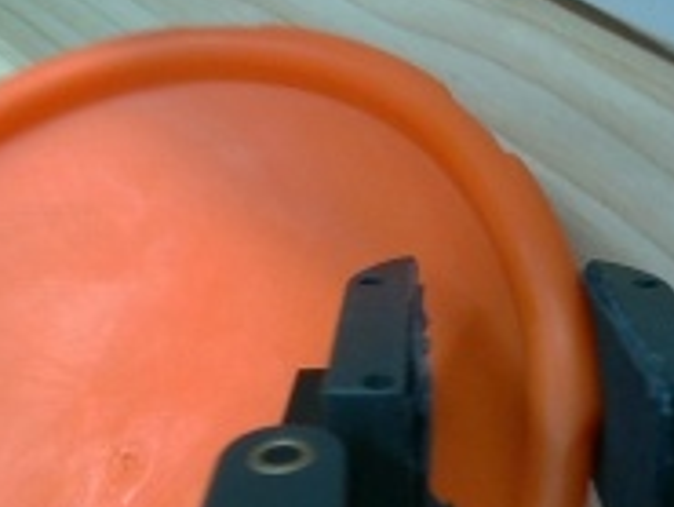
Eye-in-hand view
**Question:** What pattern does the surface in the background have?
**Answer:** It has a pale, streaky wood-grain pattern.

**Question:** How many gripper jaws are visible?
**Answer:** Two jaws.

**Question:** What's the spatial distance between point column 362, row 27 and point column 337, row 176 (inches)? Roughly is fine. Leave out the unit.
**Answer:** 2

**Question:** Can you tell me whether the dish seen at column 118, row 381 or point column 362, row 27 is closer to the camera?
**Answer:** dish seen at column 118, row 381

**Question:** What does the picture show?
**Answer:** A dark gripper has its two jaws on either side of the rim of a round orange object, which rests on a pale wood-grained surface.

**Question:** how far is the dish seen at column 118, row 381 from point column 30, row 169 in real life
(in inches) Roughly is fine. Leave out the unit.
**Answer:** 2

